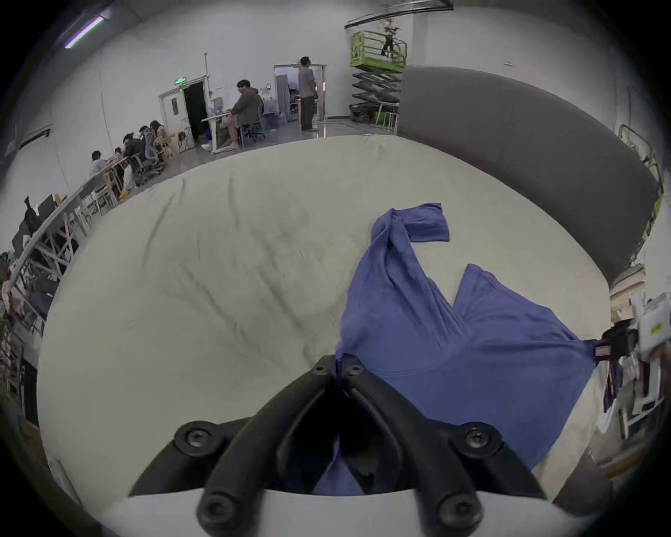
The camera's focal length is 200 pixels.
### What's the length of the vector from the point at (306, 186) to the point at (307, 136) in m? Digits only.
3.91

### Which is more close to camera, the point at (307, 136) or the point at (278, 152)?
point at (278, 152)

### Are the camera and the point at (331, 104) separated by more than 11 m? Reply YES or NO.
NO.

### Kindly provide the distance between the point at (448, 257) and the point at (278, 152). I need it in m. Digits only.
0.79

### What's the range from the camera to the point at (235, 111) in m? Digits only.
2.43

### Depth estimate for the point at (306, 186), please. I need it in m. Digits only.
0.49

